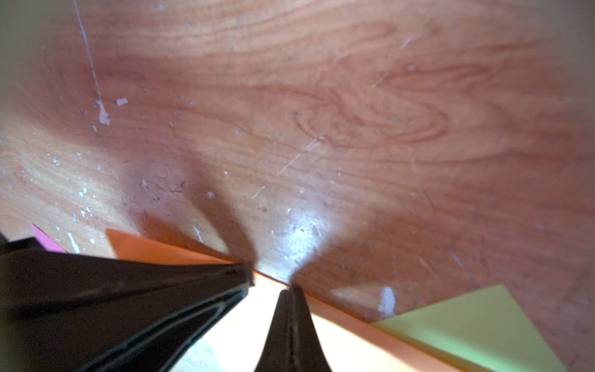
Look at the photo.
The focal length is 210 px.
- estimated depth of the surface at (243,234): 4.0 in
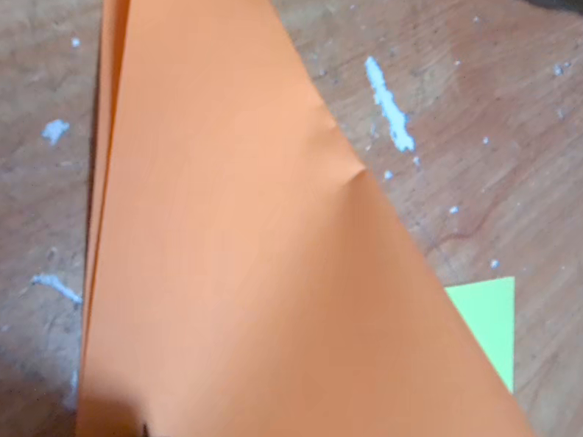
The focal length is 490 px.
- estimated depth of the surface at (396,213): 5.8 in
